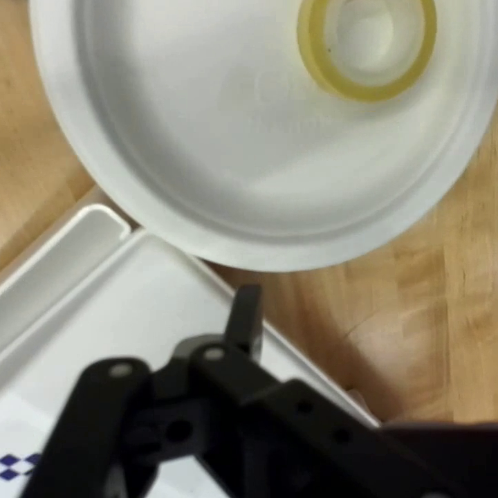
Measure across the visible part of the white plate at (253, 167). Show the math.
True size ≈ 14.2 cm
Edges: (66, 136), (483, 136)
Size in the image = 483 - 66 = 417 px
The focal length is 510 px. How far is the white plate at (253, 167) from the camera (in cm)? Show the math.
Depth = focal length · true size / size in the image = 510 · 14.2 / 417 = 17.4 cm
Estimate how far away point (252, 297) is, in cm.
14.3
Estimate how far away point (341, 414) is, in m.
0.088
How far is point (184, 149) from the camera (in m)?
0.169
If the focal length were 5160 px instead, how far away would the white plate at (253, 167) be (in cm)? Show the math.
Depth = focal length · true size / size in the image = 5160 · 14.2 / 417 = 175.7 cm
